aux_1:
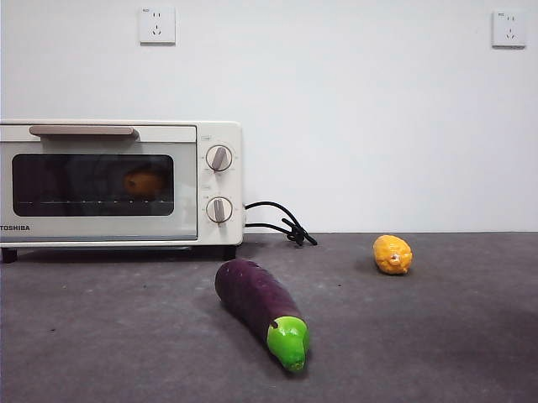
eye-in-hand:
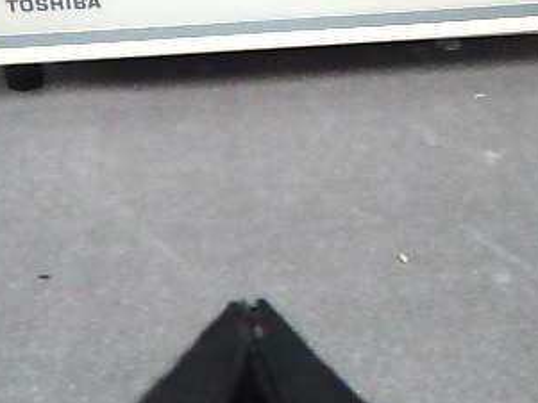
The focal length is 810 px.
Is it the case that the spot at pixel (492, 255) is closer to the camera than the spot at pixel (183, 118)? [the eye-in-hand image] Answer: Yep.
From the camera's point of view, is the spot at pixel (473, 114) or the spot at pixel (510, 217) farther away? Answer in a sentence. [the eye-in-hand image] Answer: Depth comparison of the spot at pixel (510, 217) and the spot at pixel (473, 114): the farther is the spot at pixel (473, 114).
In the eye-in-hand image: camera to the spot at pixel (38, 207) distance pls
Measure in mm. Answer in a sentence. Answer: Along the camera's viewing axis, the spot at pixel (38, 207) is 330 mm out.
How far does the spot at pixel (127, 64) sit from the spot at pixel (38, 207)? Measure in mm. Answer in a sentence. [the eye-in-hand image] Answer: In the real scene, the spot at pixel (38, 207) and the spot at pixel (127, 64) are separated by 123 mm, point to point.
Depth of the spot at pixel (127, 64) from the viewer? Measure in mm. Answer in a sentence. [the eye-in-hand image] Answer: The distance from the camera to the spot at pixel (127, 64) comes out to 426 mm.
